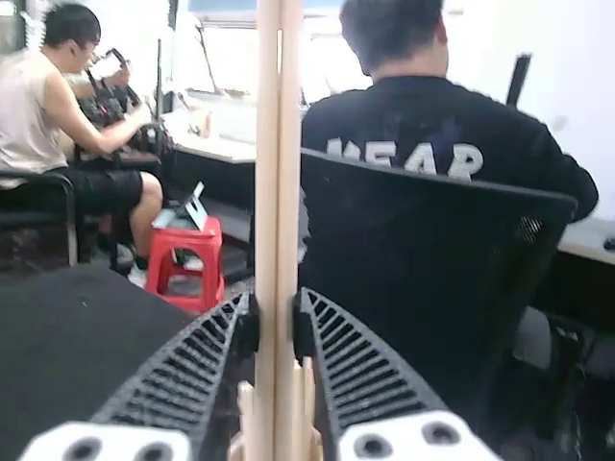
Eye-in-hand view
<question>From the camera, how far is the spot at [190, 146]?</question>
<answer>Roughly 1.84 meters</answer>
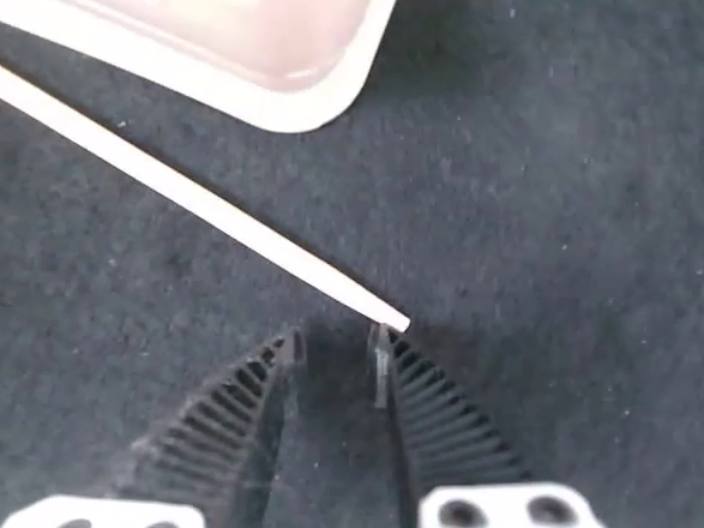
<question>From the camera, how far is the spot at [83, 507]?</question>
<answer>Roughly 0.07 meters</answer>
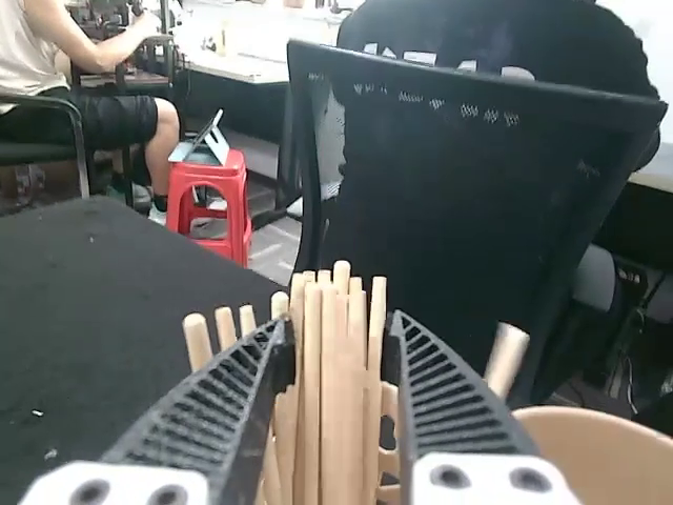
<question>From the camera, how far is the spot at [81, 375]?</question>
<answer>Roughly 0.33 meters</answer>
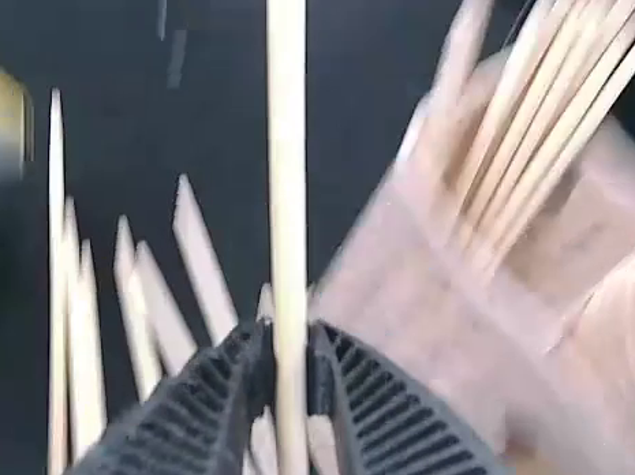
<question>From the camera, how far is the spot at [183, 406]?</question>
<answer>Roughly 0.10 meters</answer>
